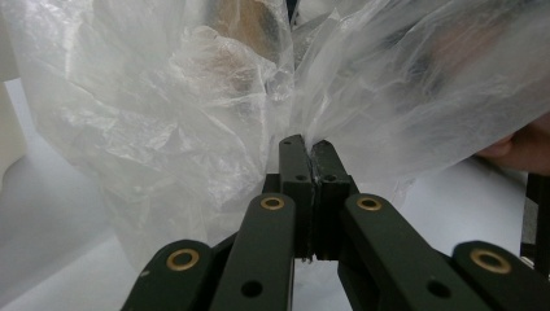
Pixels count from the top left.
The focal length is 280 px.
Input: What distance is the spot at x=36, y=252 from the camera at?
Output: 10.6 centimeters
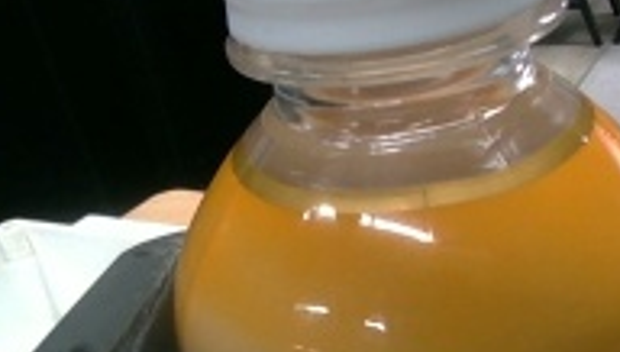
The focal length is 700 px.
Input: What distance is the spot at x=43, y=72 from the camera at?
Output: 143.5 centimeters
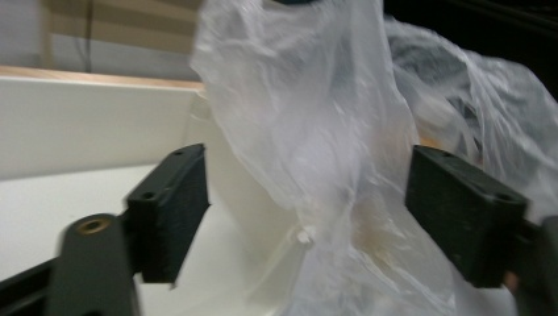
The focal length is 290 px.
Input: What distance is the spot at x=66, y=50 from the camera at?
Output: 136.3 centimeters
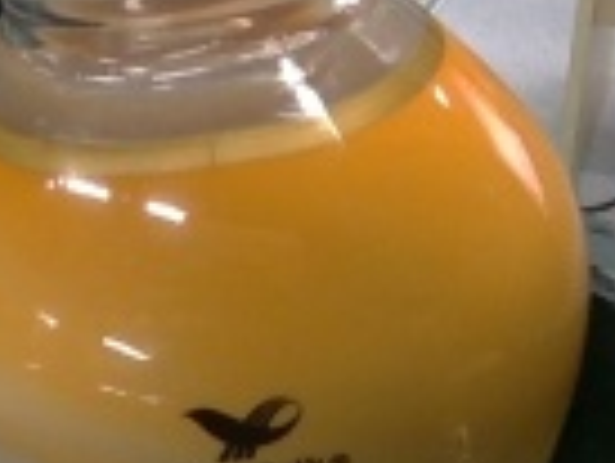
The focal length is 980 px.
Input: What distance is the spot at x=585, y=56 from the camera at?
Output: 159.1 centimeters
